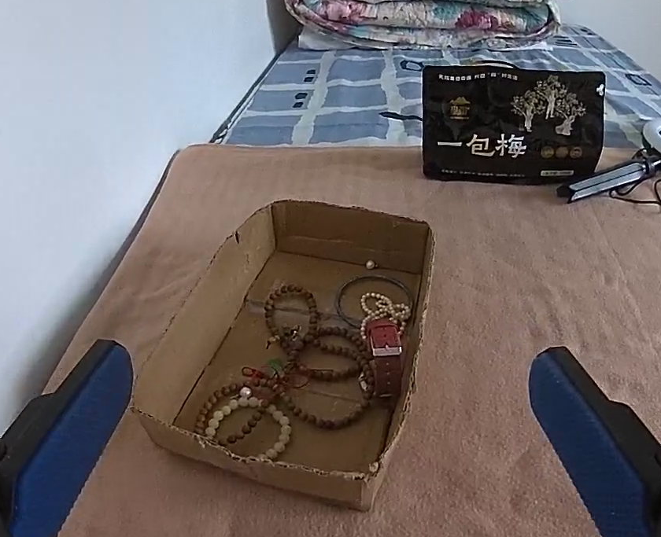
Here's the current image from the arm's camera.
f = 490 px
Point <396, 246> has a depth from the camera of 45.8 cm.
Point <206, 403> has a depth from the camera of 35.2 cm.
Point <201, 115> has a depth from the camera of 75.4 cm.
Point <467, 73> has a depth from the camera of 52.2 cm.
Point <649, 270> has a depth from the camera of 44.3 cm.
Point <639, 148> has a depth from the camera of 67.1 cm.
